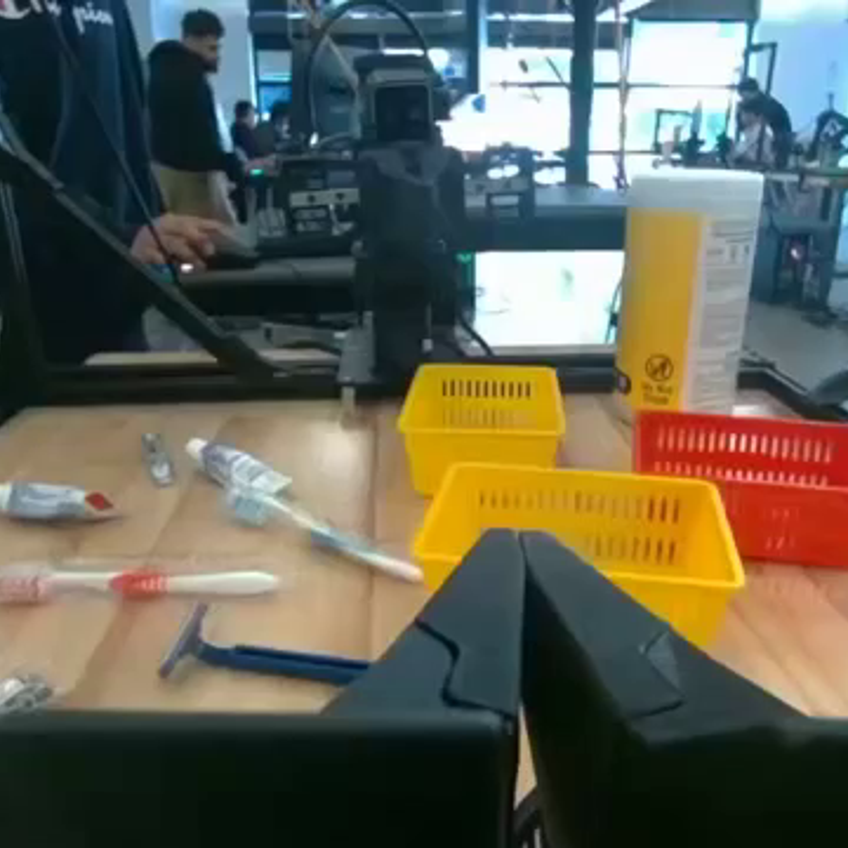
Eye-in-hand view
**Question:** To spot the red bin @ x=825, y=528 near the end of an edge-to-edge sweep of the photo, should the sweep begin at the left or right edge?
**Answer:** Left.

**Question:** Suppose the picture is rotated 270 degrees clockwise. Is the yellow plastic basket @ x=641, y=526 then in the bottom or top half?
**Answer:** Top.

